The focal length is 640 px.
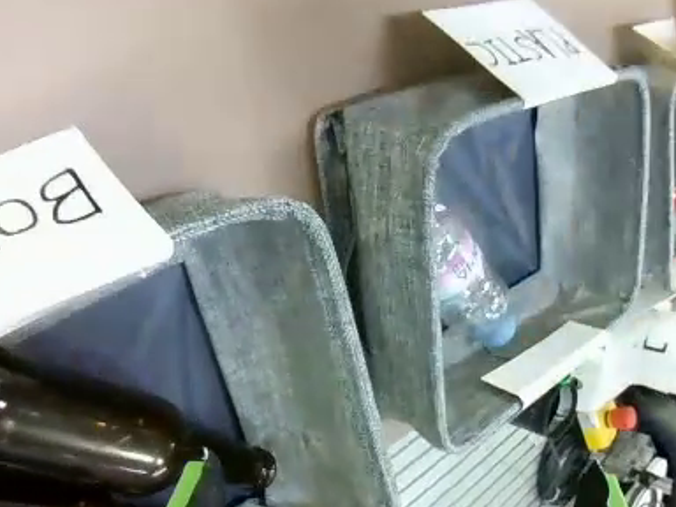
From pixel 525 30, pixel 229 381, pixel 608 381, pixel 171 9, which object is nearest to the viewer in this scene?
pixel 171 9

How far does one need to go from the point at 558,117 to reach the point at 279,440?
365mm

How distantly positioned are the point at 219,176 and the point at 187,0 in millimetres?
101

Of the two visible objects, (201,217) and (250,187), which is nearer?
(201,217)

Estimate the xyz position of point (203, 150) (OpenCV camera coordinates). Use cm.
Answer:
(-7.5, -5.8, 34.8)

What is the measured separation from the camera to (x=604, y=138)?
0.522 meters

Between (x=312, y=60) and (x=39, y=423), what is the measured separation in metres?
0.261

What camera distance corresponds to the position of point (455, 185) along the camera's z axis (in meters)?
0.487

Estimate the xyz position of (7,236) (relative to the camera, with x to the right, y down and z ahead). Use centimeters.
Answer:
(-13.0, -0.9, 23.1)

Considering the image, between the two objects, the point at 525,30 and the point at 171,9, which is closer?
the point at 171,9

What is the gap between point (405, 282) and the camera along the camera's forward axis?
35.9 cm

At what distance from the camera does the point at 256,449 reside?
372mm

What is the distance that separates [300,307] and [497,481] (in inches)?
27.44

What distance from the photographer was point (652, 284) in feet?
1.978

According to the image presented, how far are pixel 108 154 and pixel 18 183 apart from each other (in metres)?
0.066

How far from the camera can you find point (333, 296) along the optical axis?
299 mm

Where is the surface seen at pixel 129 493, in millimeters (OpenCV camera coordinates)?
(-107, 120, 297)

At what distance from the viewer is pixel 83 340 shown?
0.313m

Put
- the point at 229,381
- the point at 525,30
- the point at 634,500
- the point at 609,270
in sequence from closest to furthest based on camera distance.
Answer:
the point at 229,381 → the point at 525,30 → the point at 609,270 → the point at 634,500

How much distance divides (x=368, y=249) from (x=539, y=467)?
0.767 meters

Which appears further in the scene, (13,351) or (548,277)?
(548,277)

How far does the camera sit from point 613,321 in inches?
20.75

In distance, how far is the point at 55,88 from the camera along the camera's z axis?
288 mm
